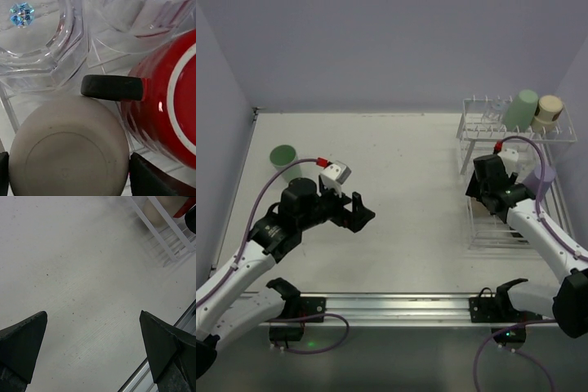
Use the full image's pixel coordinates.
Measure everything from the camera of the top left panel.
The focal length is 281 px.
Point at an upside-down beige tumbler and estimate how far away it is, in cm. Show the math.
Location: (69, 168)
Opposite edges: (8, 162), (128, 162)
Size in the image = 128 - 8 = 120 px
Actual size ~ 5.6 cm
Depth = focal length * actual size / size in the image = 281 * 5.6 / 120 = 13.1 cm
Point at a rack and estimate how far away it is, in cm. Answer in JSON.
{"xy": [4, 105], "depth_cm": 27.4}
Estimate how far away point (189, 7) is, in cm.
16.0
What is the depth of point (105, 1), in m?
0.162
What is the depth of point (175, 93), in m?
0.141
